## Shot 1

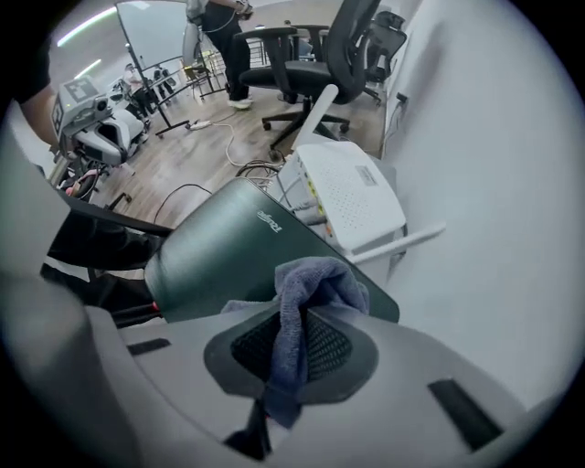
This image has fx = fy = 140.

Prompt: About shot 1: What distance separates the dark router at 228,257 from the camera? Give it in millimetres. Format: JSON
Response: {"result_mm": 121}

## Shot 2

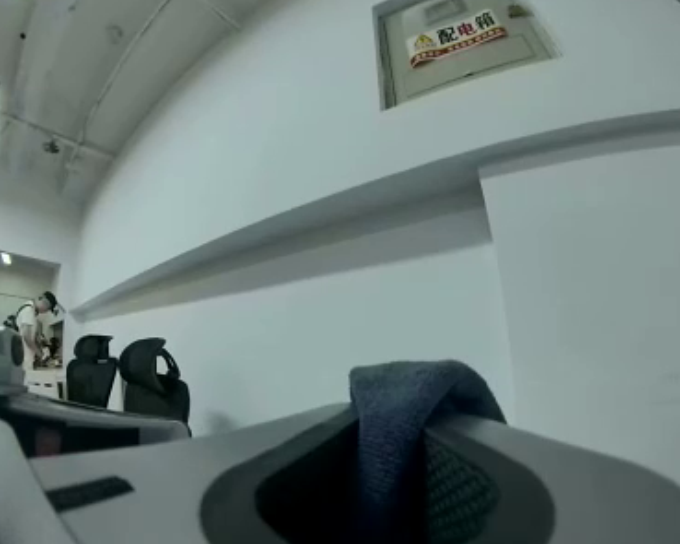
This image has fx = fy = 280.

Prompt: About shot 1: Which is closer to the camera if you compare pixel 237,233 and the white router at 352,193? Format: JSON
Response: {"result": "pixel 237,233"}

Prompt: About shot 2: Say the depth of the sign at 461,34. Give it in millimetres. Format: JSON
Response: {"result_mm": 596}

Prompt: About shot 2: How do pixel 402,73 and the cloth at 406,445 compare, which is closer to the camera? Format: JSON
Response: {"result": "cloth at 406,445"}

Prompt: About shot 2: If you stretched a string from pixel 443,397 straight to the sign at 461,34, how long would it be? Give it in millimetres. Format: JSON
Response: {"result_mm": 937}

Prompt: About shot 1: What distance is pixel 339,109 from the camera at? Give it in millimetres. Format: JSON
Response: {"result_mm": 1088}

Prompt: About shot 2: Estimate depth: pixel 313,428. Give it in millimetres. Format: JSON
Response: {"result_mm": 83}

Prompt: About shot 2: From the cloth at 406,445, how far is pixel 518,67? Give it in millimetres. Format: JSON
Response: {"result_mm": 729}

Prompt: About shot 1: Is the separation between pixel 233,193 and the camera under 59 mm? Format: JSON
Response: {"result": false}

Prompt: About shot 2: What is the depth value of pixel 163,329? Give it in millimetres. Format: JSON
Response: {"result_mm": 1421}

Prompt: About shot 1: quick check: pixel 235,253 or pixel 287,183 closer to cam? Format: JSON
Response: {"result": "pixel 235,253"}

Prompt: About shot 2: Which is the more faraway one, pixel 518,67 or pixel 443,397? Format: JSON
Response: {"result": "pixel 518,67"}

